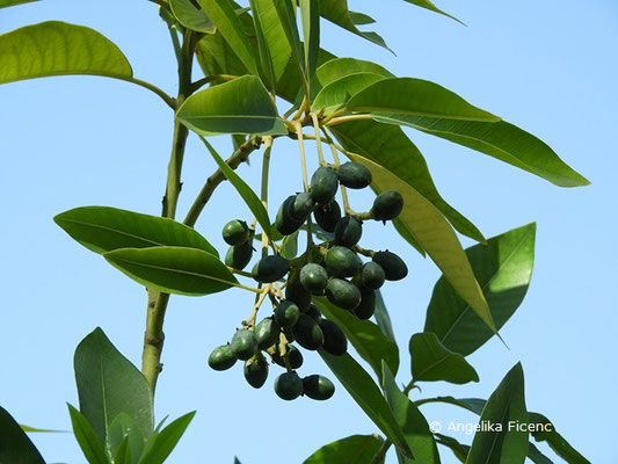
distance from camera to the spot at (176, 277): 70.5 cm
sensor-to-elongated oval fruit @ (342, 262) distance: 67.1 cm
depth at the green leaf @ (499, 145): 75.2 cm
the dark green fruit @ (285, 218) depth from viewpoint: 68.8 cm
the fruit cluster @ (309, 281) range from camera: 66.3 cm
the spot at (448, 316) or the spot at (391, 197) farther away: The spot at (448, 316)
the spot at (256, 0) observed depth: 79.2 cm
